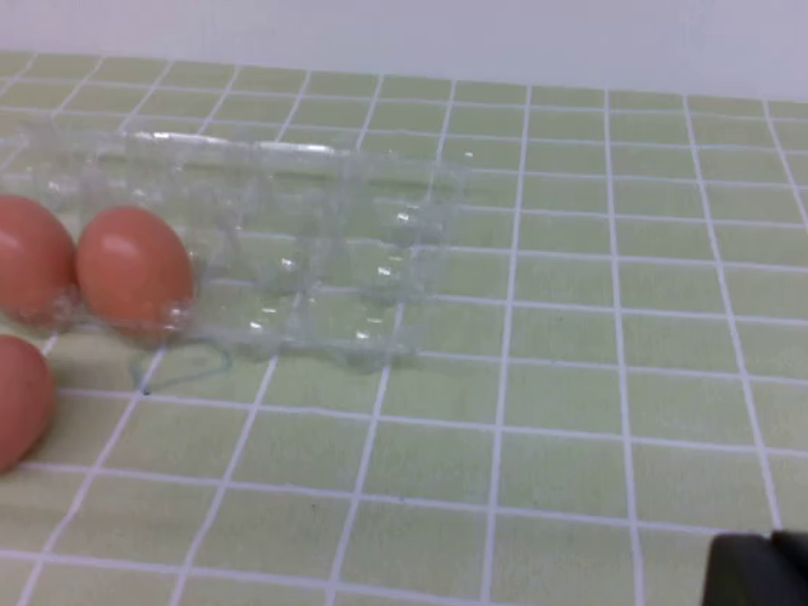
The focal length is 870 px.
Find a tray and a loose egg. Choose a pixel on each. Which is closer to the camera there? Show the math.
Tray: pixel (327, 244), depth ≈ 43.3 cm
Loose egg: pixel (2, 403), depth ≈ 29.3 cm
Comparison: 29.3 < 43.3
Closer to the camera: loose egg
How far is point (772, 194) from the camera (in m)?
0.473
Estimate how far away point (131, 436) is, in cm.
32.8
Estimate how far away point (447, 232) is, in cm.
44.0
